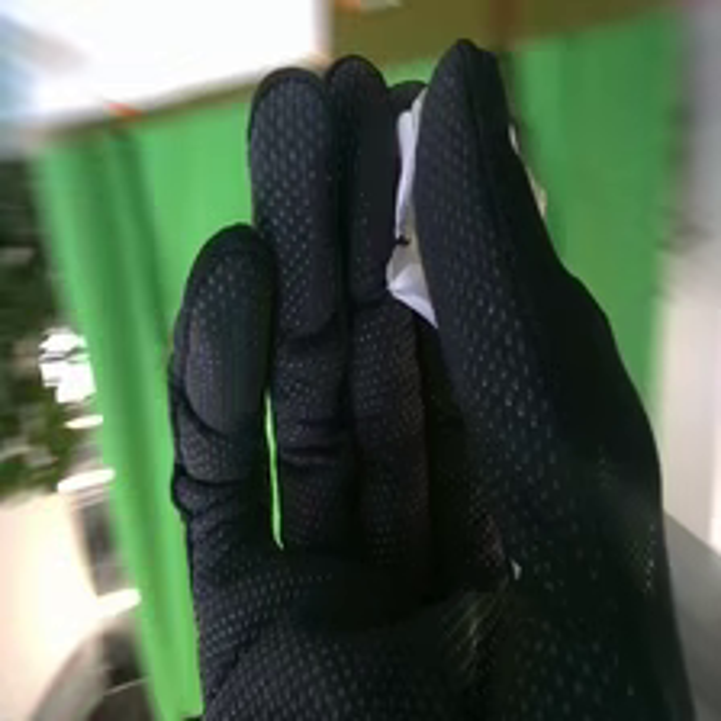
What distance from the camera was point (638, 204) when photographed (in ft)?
4.042

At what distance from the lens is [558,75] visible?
1144 mm

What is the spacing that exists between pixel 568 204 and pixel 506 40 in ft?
3.360

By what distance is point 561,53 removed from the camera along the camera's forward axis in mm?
1136

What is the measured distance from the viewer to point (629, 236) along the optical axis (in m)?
1.239

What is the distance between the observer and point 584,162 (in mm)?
1186

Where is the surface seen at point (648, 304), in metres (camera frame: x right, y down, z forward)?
(1.013, -0.108, 1.282)

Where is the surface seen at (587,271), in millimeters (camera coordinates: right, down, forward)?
(760, -165, 1228)

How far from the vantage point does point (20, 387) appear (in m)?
2.122

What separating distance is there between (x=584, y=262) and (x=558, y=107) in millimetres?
303

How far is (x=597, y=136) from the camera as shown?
3.870ft

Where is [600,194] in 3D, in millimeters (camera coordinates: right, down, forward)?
(790, -307, 1205)

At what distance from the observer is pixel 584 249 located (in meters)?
1.219

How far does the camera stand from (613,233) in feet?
4.025
